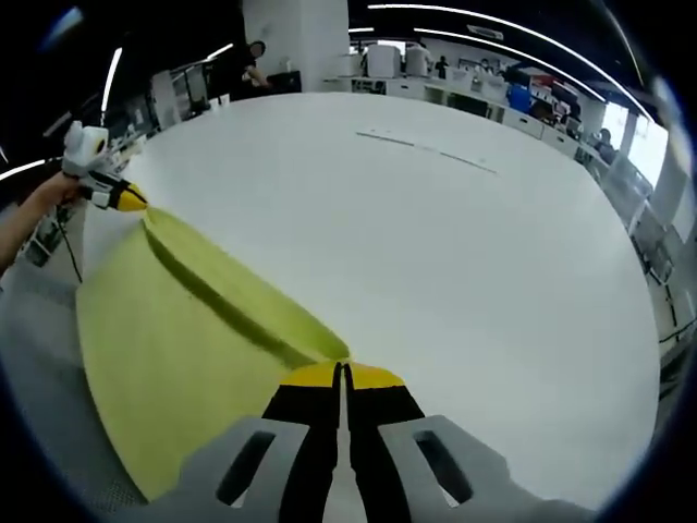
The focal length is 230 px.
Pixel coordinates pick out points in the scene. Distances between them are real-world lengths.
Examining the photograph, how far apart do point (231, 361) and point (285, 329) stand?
0.045 metres

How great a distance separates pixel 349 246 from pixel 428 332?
102 millimetres

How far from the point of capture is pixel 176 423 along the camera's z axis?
9.7cm

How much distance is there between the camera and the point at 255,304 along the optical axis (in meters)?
0.160

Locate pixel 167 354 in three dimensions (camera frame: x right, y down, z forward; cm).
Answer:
(-13.8, 7.2, 13.0)

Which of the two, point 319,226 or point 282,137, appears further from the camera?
point 282,137

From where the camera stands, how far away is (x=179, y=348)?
13.5cm

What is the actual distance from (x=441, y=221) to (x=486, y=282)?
0.083 m

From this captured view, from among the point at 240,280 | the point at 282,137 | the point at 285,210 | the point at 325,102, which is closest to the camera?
the point at 240,280

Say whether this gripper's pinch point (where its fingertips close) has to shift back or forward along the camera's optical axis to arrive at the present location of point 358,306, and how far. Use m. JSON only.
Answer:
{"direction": "forward", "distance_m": 0.038}

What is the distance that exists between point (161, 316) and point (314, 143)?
1.245 feet

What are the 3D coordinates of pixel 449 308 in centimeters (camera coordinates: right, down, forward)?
(7.9, 3.5, 15.9)

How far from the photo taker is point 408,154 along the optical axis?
34.8 centimetres

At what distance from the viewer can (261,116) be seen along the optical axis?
0.650 meters

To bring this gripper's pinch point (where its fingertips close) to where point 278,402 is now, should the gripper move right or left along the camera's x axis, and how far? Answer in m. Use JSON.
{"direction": "left", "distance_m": 0.036}

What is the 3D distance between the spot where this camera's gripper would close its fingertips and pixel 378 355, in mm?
17

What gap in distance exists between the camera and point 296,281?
183 millimetres

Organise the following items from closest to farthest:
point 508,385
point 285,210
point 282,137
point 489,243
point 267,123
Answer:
point 508,385 < point 489,243 < point 285,210 < point 282,137 < point 267,123

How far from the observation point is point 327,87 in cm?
226.0

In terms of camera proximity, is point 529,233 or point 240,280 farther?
point 529,233

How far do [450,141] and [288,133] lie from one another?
0.360 meters

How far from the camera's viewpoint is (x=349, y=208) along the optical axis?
24.6 centimetres

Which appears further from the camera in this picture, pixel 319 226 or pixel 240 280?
pixel 319 226

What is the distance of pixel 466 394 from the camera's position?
0.377 feet

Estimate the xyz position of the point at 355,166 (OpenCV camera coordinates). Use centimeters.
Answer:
(1.6, -14.0, 31.7)

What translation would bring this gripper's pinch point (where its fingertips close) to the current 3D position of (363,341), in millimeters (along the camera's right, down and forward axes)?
(1, -2, 20)

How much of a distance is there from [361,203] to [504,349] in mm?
204
